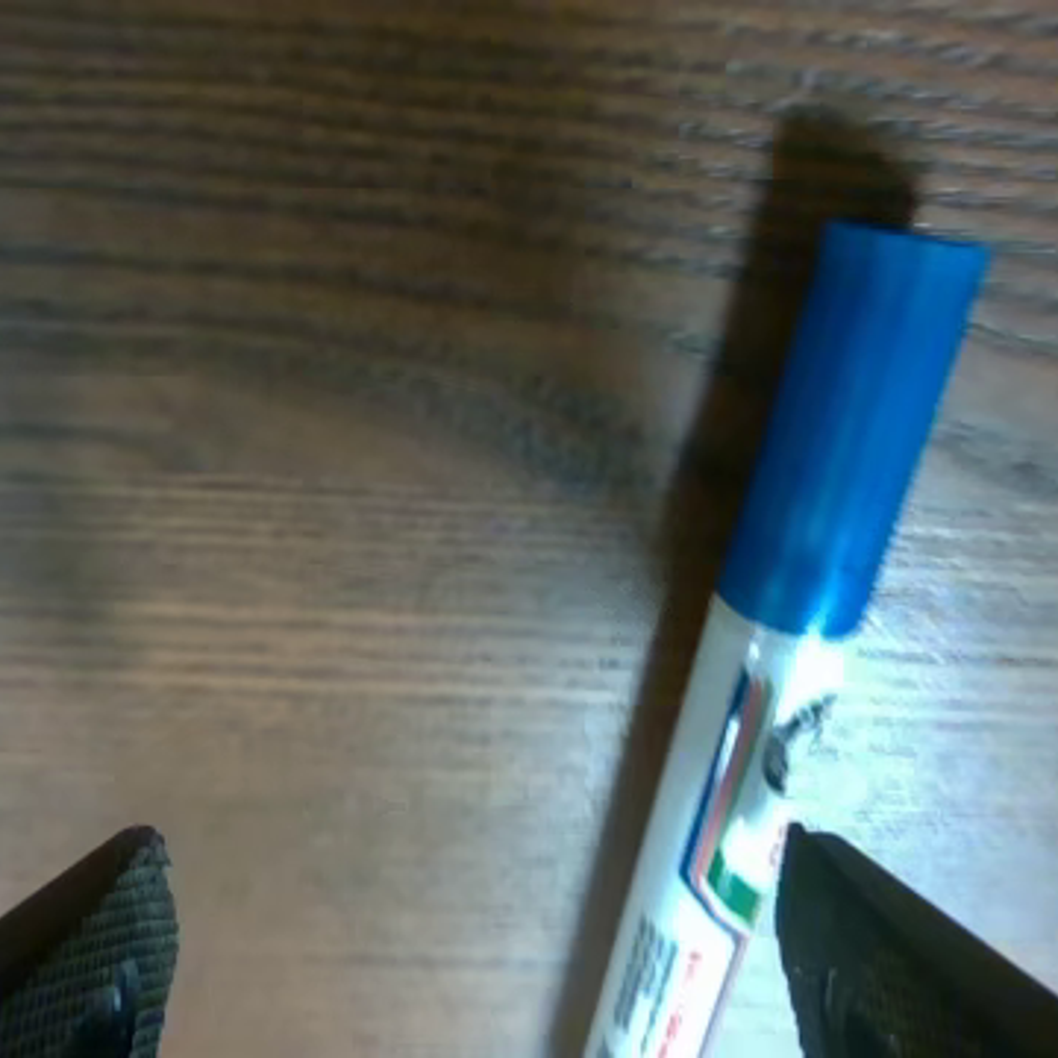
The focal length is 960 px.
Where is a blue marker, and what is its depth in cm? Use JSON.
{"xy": [897, 280], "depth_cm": 8.3}
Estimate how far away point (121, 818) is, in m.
0.121
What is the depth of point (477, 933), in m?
0.130
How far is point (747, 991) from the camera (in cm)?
13.5
